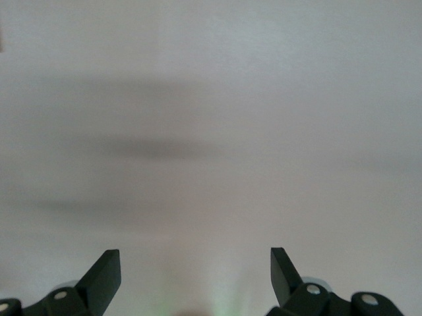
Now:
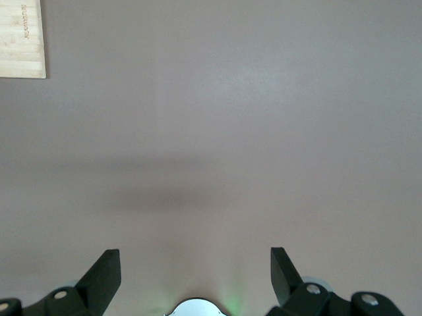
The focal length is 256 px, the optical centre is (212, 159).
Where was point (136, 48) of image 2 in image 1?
[130, 20]
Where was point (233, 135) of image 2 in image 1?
[254, 153]
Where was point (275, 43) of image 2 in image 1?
[329, 34]
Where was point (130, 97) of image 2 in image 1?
[120, 91]
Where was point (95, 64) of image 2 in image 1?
[69, 38]
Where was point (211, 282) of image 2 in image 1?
[207, 305]
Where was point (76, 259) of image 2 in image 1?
[50, 275]
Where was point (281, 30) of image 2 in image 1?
[341, 16]
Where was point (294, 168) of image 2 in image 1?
[322, 196]
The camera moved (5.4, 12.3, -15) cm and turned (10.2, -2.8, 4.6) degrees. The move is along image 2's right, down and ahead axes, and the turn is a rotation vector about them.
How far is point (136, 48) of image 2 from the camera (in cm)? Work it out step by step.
Same point in image 1: (130, 20)
Lens distortion: small
Corrected for the turn = (130, 20) rotated by (-10.2, 2.8, -4.6) degrees = (141, 82)
Shift in y = 82 − 48 = 34 px
Pixels from centre = 82 − 159 = -77 px
Depth = (focal length × move down − pixels from centre × move ahead) ÷ shift = (256 × 12.3 − (-77) × (-15)) ÷ 34 = (3148.8 − 1155) ÷ 34 = 1993.8 ÷ 34 = 58.6 cm
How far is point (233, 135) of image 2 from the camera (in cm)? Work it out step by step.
Same point in image 1: (254, 153)
Lens distortion: small
Corrected for the turn = (254, 153) rotated by (-10.2, 2.8, -4.6) degrees = (269, 195)
Shift in y = 195 − 135 = 60 px
Pixels from centre = 195 − 159 = 36 px
Depth = (focal length × move down − pixels from centre × move ahead) ÷ shift = (256 × 12.3 − 36 × (-15)) ÷ 60 = (3148.8 − (-540)) ÷ 60 = 3688.8 ÷ 60 = 61.5 cm
